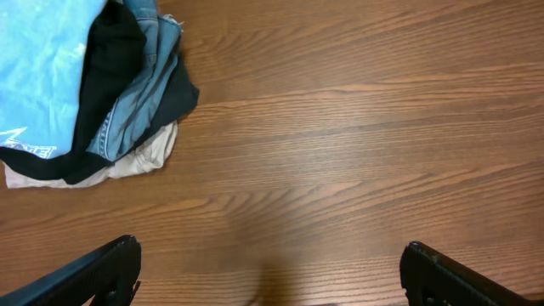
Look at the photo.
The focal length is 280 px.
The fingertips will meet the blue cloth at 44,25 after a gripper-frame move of 25.1 cm to the left, 6.6 cm up and 26.0 cm forward.
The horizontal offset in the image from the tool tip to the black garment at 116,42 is 18.1 cm to the left.
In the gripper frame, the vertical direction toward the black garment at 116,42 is up.
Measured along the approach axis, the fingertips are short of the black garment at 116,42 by 26.8 cm.
